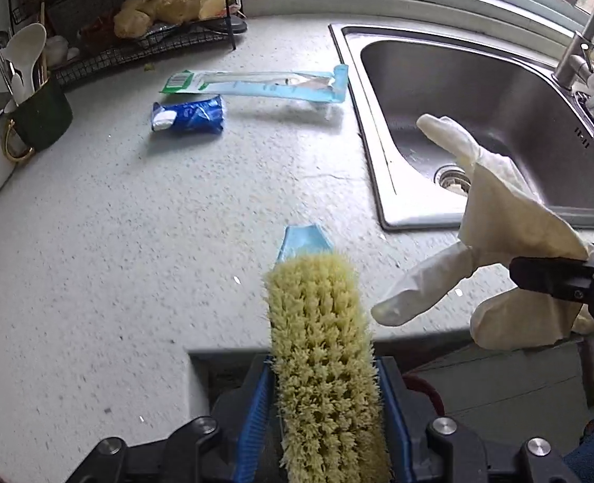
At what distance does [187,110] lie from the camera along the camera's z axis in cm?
30.7

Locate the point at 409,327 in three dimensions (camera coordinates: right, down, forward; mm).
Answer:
(77, 58, 207)

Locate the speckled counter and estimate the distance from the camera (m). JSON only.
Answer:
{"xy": [79, 242], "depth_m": 0.274}

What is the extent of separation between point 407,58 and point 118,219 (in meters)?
0.49

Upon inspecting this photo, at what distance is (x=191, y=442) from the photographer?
0.219 feet

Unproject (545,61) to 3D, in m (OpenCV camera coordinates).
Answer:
(0.512, -0.409, 0.459)

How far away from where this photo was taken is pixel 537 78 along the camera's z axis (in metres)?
0.42

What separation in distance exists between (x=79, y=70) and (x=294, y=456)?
579mm

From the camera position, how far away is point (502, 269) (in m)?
0.23

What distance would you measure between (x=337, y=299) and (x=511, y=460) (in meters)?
0.08

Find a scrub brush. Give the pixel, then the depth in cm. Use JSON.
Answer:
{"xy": [323, 374], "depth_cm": 9.8}

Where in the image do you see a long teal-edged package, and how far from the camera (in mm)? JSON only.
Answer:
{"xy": [258, 83], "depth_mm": 320}

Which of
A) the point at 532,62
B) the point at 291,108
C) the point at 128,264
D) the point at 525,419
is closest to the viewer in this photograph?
the point at 128,264

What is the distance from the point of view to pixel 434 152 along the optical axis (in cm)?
54.2

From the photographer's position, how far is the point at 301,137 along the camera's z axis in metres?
0.31

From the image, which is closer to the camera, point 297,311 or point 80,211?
point 297,311

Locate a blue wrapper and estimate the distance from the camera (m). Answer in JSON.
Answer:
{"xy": [187, 116], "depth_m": 0.305}

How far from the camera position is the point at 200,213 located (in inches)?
10.77

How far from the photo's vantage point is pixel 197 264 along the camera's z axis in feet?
0.82

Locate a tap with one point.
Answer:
(571,64)

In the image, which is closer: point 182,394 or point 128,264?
point 182,394

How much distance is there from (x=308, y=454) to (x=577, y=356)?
1.45m
